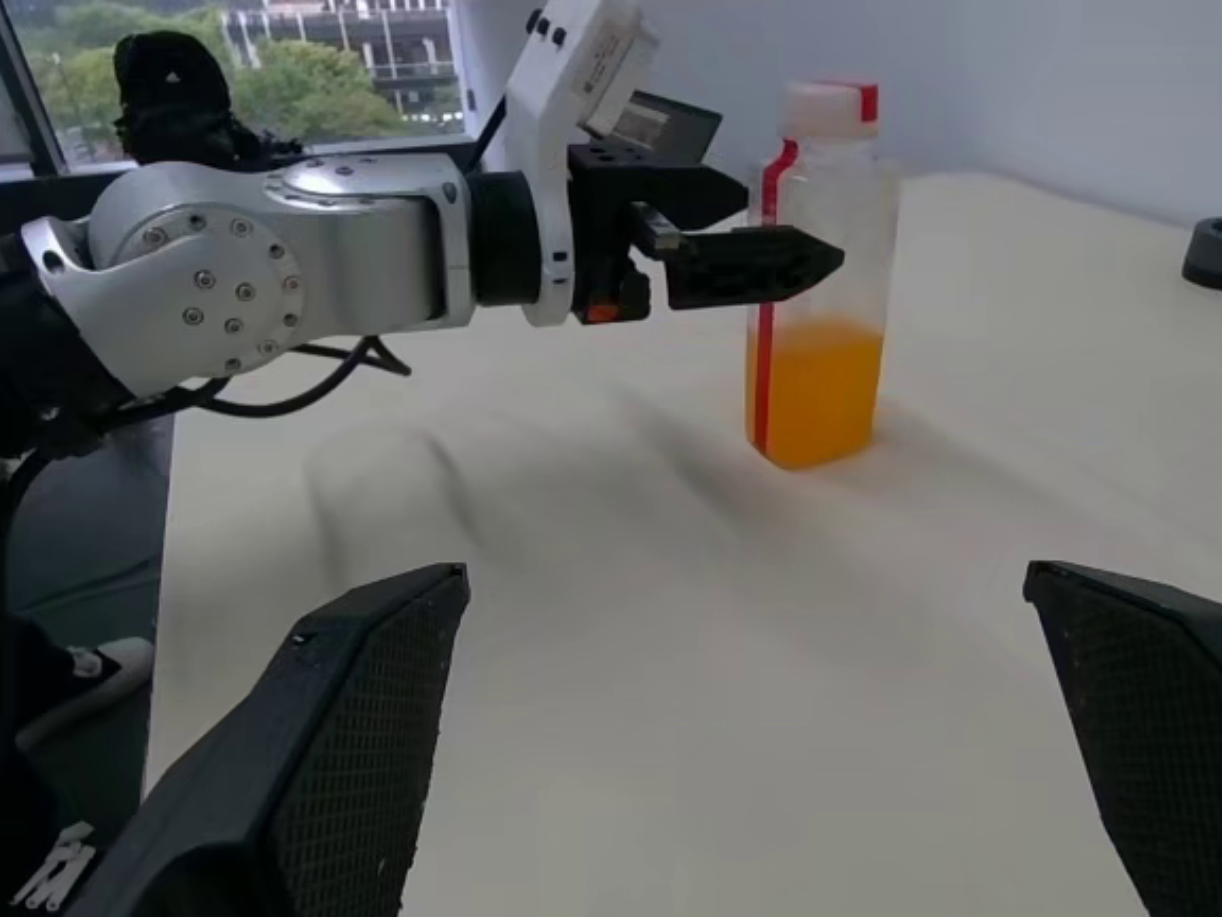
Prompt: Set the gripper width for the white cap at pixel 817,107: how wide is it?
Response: about 19 mm

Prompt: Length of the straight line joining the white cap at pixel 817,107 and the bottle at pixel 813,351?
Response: about 95 mm

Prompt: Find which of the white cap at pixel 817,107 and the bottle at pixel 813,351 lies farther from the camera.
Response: the bottle

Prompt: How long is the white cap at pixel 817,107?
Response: about 34 mm

